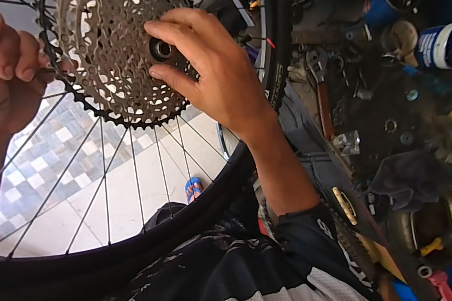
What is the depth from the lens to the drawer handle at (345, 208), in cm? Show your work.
Edges: (334, 186), (356, 225)
True size parallel to the image plane ≈ 14.2 cm
Size in pixels = √((356 - 334)² + (225 - 186)²) = 45 px
Focal length ≈ 240 px
Distance from the camera = focal length · true size / size in pixels = 240 · 14.2 / 45 = 75.7 cm
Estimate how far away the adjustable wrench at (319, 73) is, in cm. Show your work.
Edges: (316, 46), (325, 139)
True size parallel to the image plane ≈ 24.1 cm
Size in pixels = √((325 - 316)² + (139 - 46)²) = 93 px
Distance from the camera = focal length · true size / size in pixels = 240 · 24.1 / 93 = 62.2 cm
